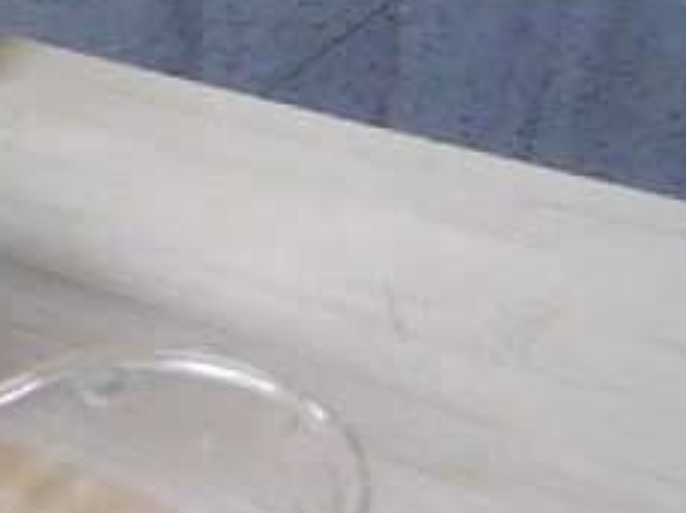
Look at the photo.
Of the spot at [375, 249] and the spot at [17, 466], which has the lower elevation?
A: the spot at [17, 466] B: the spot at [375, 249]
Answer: B
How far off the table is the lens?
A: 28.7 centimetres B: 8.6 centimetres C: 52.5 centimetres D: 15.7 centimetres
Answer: D
